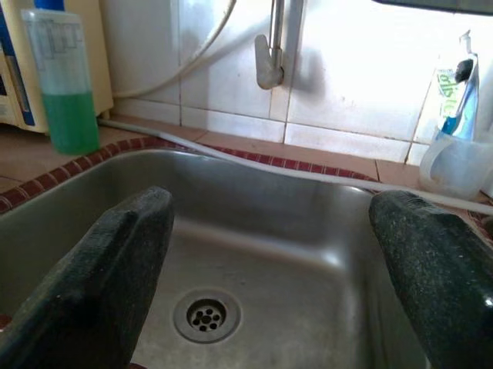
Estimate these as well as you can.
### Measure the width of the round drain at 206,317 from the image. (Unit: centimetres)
8.2 cm

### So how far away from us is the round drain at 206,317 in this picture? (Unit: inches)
15.3 in

